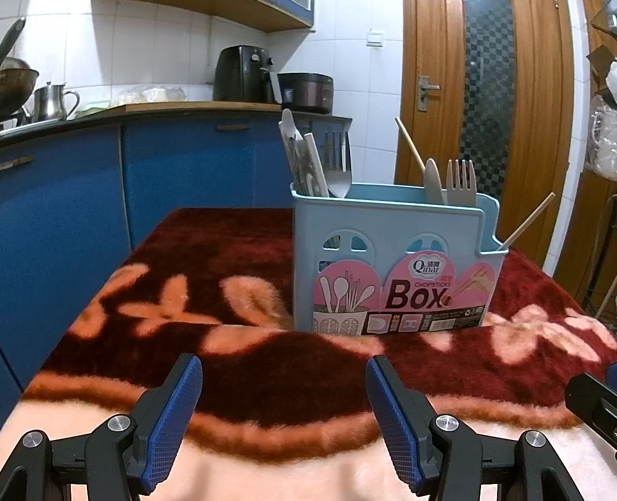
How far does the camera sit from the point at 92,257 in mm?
562

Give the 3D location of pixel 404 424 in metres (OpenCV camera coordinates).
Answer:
(0.027, 0.047, 0.075)

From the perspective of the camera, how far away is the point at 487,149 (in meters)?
1.301

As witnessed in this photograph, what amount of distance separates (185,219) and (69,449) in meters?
0.455

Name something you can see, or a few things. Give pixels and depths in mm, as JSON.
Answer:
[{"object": "beige fork", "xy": [460, 181], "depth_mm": 236}, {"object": "pale blue utensil box", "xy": [397, 259], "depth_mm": 226}, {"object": "metal fork", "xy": [338, 166], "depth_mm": 261}]

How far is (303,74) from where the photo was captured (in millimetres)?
1322

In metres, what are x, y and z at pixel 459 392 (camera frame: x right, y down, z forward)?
(0.105, 0.094, 0.186)

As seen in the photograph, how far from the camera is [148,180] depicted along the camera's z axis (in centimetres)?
65.7

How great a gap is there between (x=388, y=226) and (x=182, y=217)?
14.85 inches

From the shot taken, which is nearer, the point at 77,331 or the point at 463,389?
the point at 463,389

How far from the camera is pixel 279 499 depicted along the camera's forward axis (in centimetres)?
11.8

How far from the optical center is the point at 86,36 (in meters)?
0.723

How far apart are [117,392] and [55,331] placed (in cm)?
52.2

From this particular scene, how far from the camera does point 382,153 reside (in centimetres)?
155.3

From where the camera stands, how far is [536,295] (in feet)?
1.094

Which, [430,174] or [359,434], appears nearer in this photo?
[359,434]

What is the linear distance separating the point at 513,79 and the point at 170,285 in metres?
1.617
